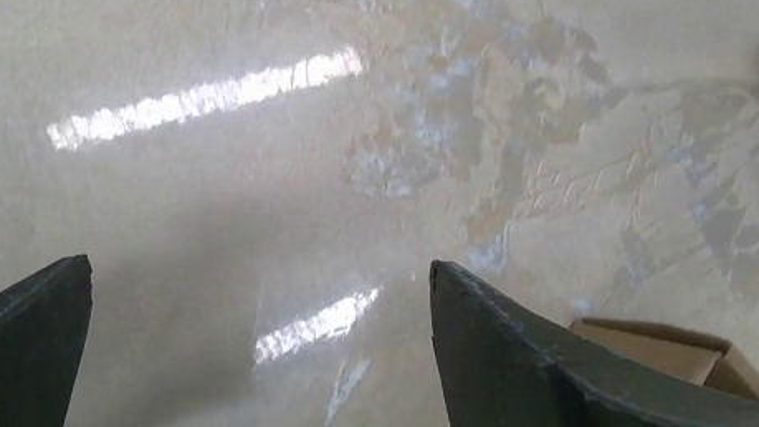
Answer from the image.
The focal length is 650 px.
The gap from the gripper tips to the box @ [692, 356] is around 0.143 m.
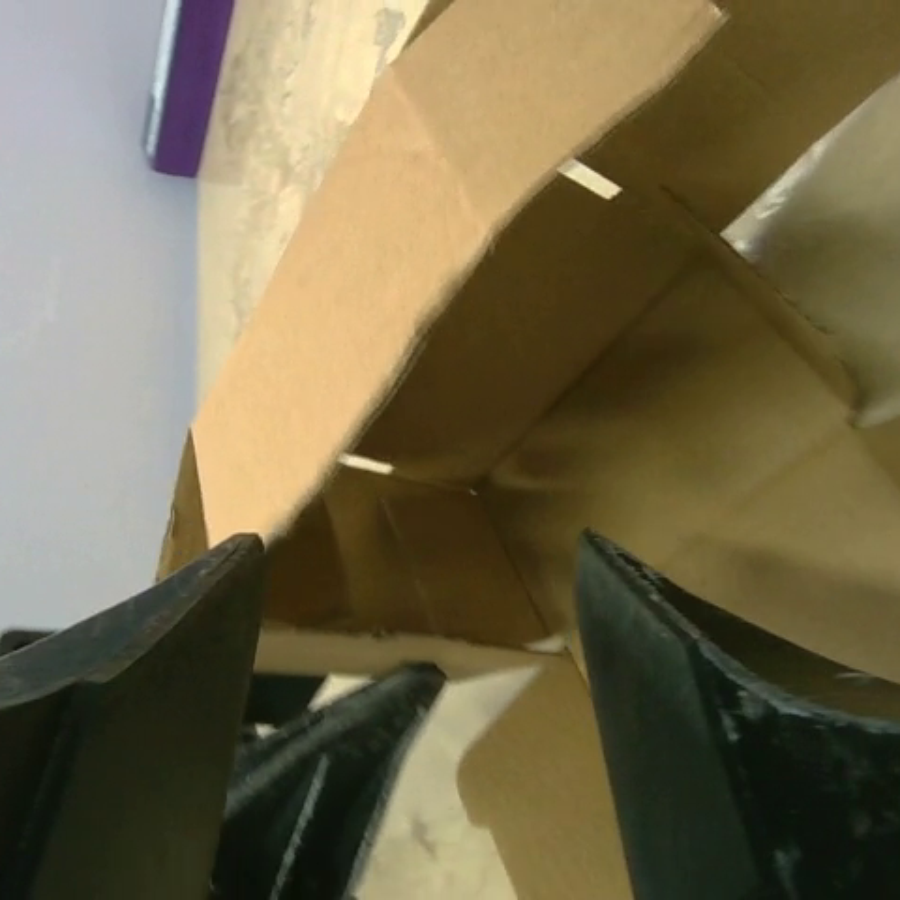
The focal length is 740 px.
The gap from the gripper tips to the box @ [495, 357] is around 0.083 m.
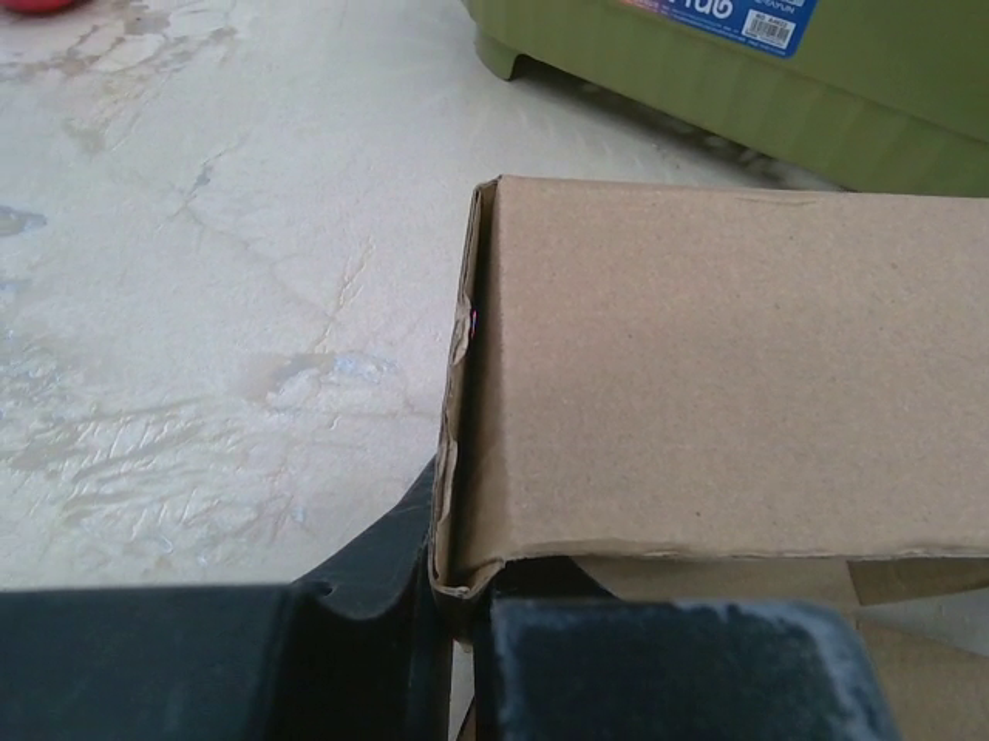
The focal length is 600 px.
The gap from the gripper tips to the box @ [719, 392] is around 0.084 m.
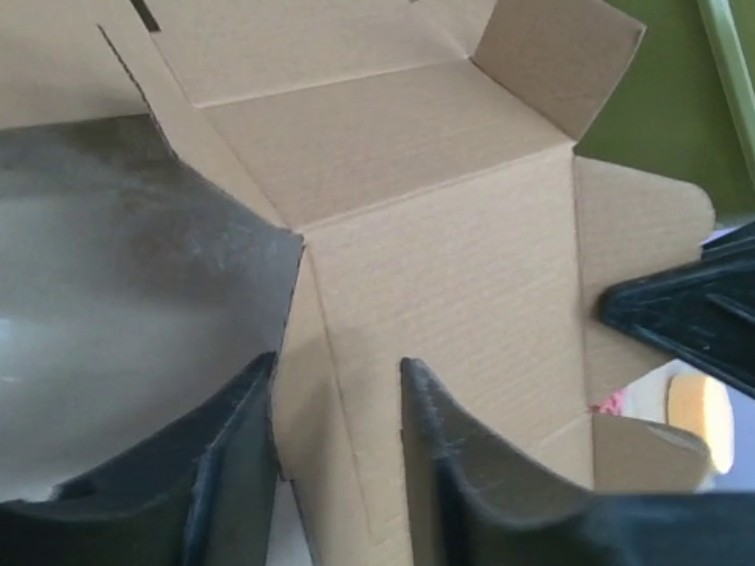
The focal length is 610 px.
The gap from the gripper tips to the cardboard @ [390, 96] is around 0.094 m.
